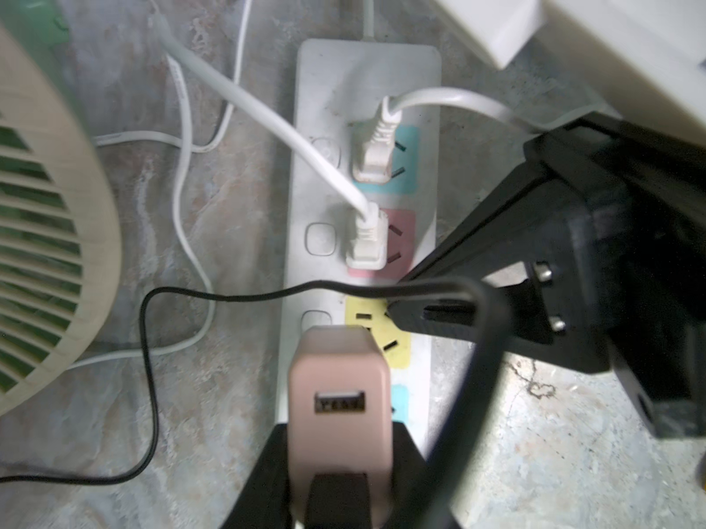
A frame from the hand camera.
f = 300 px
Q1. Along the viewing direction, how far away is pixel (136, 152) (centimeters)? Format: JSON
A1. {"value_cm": 17.7}

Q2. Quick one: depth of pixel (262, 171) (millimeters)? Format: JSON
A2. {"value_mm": 181}

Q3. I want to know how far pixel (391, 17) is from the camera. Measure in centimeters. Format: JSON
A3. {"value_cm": 19.0}

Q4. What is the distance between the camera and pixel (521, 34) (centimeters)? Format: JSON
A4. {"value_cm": 8.0}

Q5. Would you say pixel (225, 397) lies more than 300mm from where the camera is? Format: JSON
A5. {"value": false}

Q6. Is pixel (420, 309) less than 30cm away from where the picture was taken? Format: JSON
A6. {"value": true}

